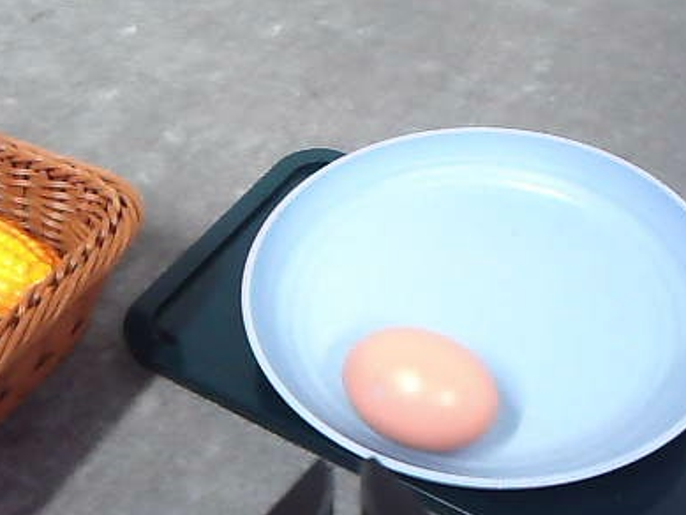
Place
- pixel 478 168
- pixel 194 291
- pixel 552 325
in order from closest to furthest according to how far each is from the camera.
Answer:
pixel 552 325, pixel 194 291, pixel 478 168

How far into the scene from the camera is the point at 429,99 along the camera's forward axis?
18.88 inches

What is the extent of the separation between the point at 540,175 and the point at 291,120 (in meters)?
0.155

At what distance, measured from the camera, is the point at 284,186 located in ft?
1.367

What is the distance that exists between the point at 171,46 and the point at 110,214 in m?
0.252

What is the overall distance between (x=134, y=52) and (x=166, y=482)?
33.0 centimetres

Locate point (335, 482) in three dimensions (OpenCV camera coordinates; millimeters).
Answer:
(-1, 32, 112)

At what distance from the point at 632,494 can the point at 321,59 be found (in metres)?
0.339

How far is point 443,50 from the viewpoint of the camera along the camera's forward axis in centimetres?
52.0

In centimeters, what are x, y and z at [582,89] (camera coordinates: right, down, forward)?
(14.3, -10.0, 48.1)

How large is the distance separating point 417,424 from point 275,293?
9.7cm

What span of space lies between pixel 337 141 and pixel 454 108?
2.92 inches

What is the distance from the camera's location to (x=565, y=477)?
26.2 centimetres

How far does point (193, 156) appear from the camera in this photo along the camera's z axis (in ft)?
1.472

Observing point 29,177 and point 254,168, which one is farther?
point 254,168

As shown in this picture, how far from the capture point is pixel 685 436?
299mm

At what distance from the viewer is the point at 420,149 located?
393 mm

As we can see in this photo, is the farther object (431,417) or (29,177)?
(29,177)

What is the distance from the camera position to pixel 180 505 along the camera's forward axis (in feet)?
0.957

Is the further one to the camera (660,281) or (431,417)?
(660,281)

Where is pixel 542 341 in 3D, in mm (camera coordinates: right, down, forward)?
(84, 35, 334)

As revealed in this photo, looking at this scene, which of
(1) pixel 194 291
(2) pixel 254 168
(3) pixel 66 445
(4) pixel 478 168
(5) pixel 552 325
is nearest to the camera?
(3) pixel 66 445

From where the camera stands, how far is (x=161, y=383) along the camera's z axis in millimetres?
334
